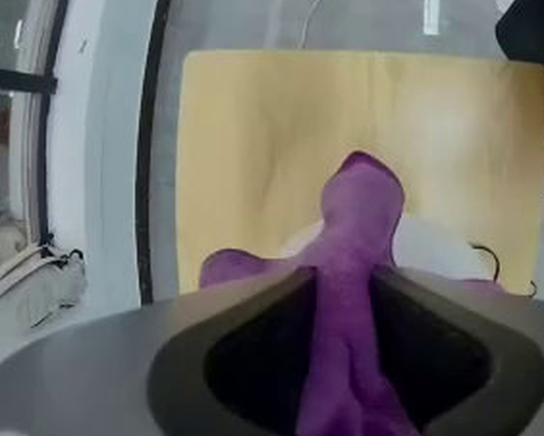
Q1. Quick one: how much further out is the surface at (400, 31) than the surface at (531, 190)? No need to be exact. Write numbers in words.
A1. twenty-three inches

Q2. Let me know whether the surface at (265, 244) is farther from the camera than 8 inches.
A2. yes

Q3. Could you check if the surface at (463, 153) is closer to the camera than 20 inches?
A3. yes

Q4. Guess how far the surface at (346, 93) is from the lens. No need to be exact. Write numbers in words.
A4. fifteen inches

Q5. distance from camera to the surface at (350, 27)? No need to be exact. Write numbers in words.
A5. thirty-eight inches

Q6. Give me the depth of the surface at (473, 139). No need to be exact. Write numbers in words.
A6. thirteen inches

